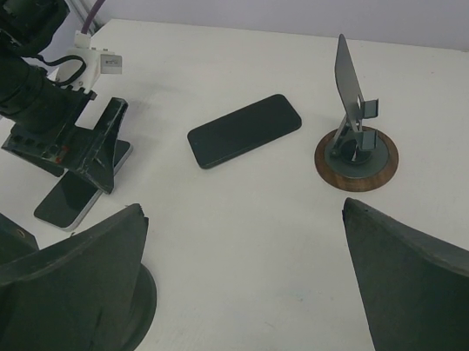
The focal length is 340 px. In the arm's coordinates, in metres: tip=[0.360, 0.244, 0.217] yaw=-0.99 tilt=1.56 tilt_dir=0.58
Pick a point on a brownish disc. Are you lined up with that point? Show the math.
Brownish disc: at (348, 184)
Going straight down, the gripper lands at: (295, 327)
Offset right in the image ~ 0.071 m
Offset up in the image ~ 0.141 m
Image right, in the arm's axes = (cos(yaw), sin(yaw)) = (cos(-0.99), sin(-0.99)) = (0.549, -0.836)
Image up, in the arm's axes = (-sin(yaw), cos(yaw)) = (0.836, 0.549)
Move = offset right * image right + offset up * image up = 0.071 * (0.549, -0.836) + 0.141 * (0.836, 0.549) = (0.157, 0.018) m
Target = tip + move = (0.360, 0.244) + (0.157, 0.018) = (0.517, 0.262) m
Distance to move = sqrt(0.157**2 + 0.018**2) = 0.158 m
Lined up (within 0.02 m)? 0.158 >= 0.02, so no
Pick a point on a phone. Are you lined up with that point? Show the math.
Phone: at (242, 130)
Going straight down, the gripper lands at: (295, 327)
Offset right in the image ~ -0.048 m
Offset up in the image ~ 0.244 m
Image right, in the arm's axes = (cos(yaw), sin(yaw)) = (cos(-0.99), sin(-0.99)) = (0.549, -0.836)
Image up, in the arm's axes = (-sin(yaw), cos(yaw)) = (0.836, 0.549)
Move = offset right * image right + offset up * image up = -0.048 * (0.549, -0.836) + 0.244 * (0.836, 0.549) = (0.178, 0.174) m
Target = tip + move = (0.360, 0.244) + (0.178, 0.174) = (0.538, 0.418) m
Distance to move = sqrt(0.178**2 + 0.174**2) = 0.249 m
Lined up (within 0.02 m)? 0.249 >= 0.02, so no
